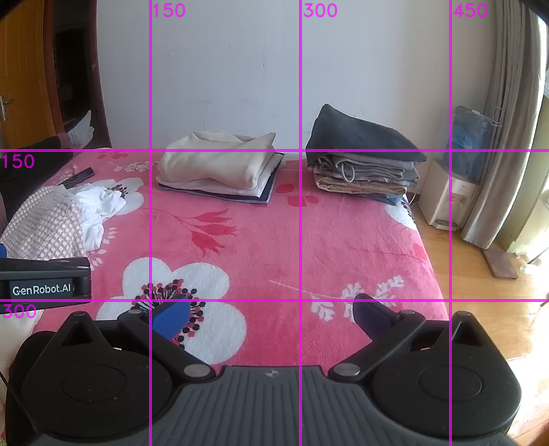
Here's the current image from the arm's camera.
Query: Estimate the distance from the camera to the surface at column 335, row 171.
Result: 55.6 centimetres
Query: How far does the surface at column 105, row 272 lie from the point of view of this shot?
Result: 40.9 centimetres
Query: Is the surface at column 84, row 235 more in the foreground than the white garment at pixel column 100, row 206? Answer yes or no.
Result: yes
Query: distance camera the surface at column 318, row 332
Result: 35.4 centimetres
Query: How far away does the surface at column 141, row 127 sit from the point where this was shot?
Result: 149.3 centimetres
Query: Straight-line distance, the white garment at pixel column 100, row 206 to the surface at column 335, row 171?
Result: 55.4 centimetres
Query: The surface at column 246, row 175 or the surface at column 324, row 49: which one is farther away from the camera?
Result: the surface at column 324, row 49
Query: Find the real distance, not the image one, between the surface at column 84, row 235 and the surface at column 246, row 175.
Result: 37.4 centimetres
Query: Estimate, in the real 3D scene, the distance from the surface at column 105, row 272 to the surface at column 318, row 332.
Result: 39.5 centimetres
